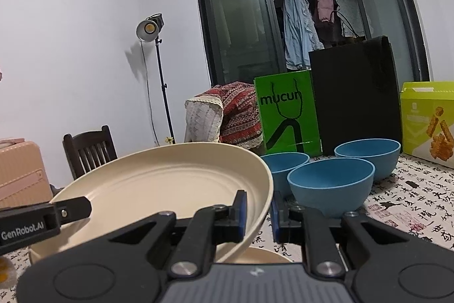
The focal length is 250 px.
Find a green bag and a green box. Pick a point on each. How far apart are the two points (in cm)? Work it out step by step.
Green bag: at (285, 114), depth: about 75.9 cm
Green box: at (432, 124), depth: about 48.9 cm
Offset in the image plane: about 34.3 cm
Depth offset = 75.9 - 48.9 = 27.0 cm
Distance = sqrt(offset in the image plane^2 + depth offset^2) = sqrt(34.3^2 + 27.0^2) = 43.7 cm
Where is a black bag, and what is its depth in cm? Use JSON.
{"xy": [355, 98], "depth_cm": 68.2}
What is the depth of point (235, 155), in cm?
20.1
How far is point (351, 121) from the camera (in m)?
0.705
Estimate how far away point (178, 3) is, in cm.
200.4
